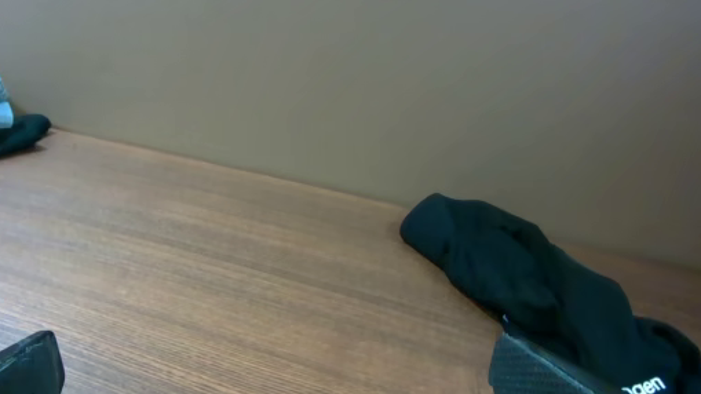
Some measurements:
Prompt: With 40 cm more along my pointing direction, would I still be short of the black garment at column 561, row 305?
Response: no

Prompt: Lateral offset direction of the black garment at column 561, row 305 relative to the TCP: left or right? Answer in a sentence.
Response: For the black garment at column 561, row 305, it's right.

